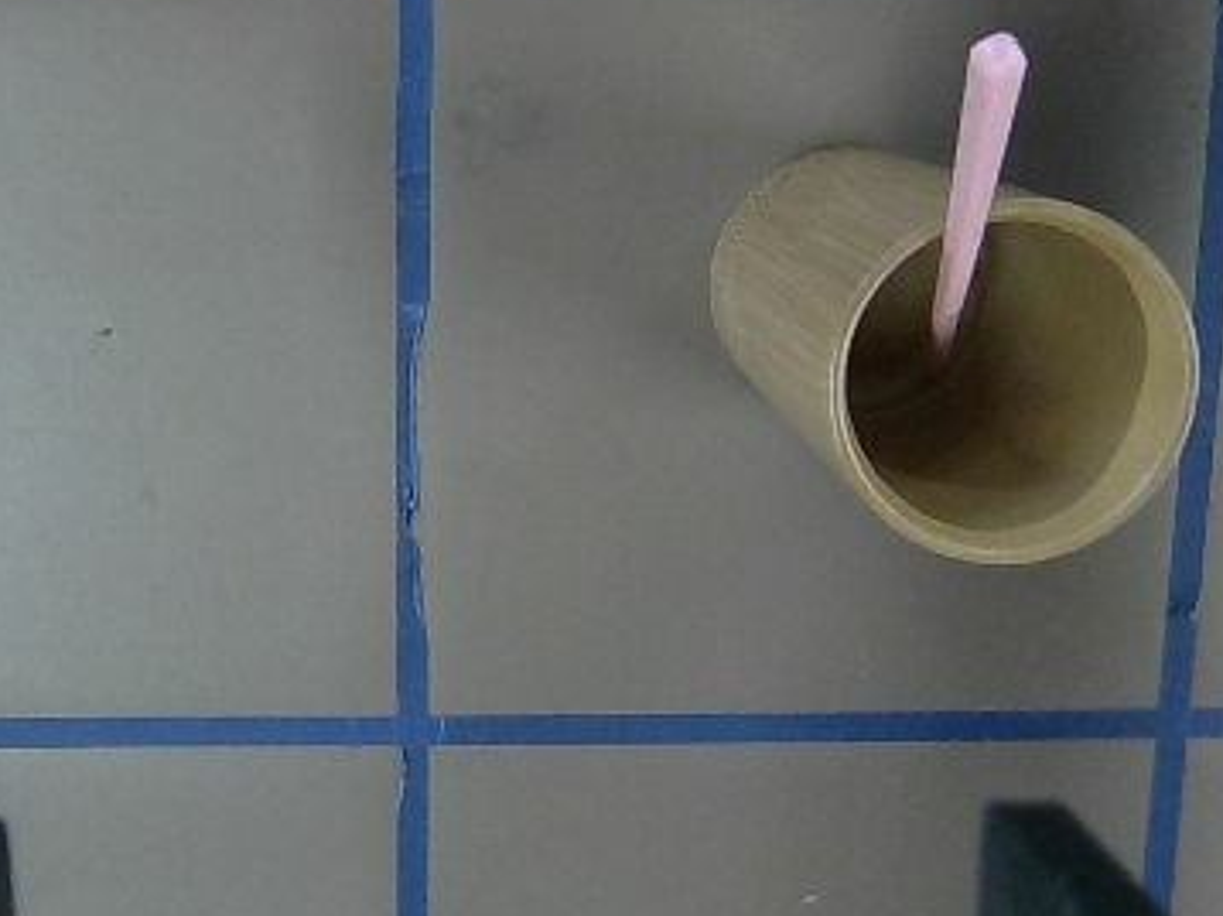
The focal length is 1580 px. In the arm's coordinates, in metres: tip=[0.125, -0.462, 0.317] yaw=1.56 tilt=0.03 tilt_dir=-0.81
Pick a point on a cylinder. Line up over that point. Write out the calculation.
Cylinder: pixel (978, 360)
Going straight down, the gripper lands at: (435, 345)
Error right in the picture ≈ 0.151 m
Error up in the picture ≈ 0.000 m
Picture right, in the arm's axes = (cos(yaw), sin(yaw)) = (cos(1.56), sin(1.56)) = (0.011, 1.000)
Picture up, in the arm's axes = (-sin(yaw), cos(yaw)) = (-1.000, 0.011)
Move = error right × picture right + error up × picture up = 0.151 × (0.011, 1.000) + 0.000 × (-1.000, 0.011) = (0.002, 0.151) m
New position = tip + move = (0.125, -0.462) + (0.002, 0.151) = (0.127, -0.311) m
Distance to move = √(0.002² + 0.151²) = 0.151 m
Already lined up (within 0.02 m)? 0.151 ≥ 0.02, so no
